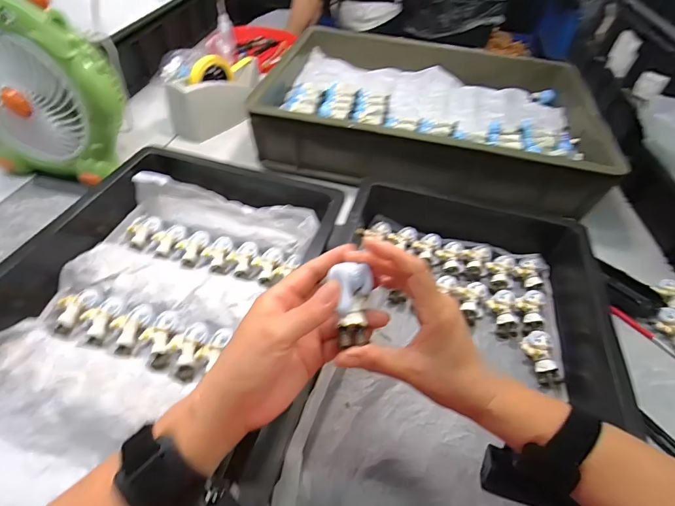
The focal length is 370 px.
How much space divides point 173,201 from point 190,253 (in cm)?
8.4

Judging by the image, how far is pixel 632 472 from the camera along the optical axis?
0.795 feet

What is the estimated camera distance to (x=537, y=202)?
1.965 feet

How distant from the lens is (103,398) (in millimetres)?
341

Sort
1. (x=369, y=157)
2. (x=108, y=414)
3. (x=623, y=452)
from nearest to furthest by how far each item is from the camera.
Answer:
(x=623, y=452) → (x=108, y=414) → (x=369, y=157)

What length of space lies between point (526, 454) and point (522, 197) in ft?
1.439

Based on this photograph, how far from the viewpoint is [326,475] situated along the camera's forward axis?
34.5cm

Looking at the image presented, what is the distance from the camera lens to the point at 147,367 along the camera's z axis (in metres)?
0.377

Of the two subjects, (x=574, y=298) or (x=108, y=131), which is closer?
(x=574, y=298)

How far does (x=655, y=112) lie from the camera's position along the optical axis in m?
0.570

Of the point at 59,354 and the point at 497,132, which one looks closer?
the point at 59,354

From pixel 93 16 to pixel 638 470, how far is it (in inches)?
52.83

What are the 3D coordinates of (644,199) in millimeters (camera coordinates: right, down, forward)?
(501, -87, 599)

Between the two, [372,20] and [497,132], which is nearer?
[497,132]

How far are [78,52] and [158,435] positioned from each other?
483 mm

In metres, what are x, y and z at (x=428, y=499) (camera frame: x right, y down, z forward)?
(0.085, 0.229, 0.341)

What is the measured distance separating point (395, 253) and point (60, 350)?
35.2 cm

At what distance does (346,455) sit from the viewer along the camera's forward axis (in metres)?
0.357

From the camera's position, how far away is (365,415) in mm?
387

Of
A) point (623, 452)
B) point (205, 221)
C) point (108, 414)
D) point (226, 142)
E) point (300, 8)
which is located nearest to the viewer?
point (623, 452)

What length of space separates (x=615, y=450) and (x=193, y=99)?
71.4 cm

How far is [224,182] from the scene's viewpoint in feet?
1.835

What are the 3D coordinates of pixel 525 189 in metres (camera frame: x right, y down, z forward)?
(0.305, -0.103, 0.596)
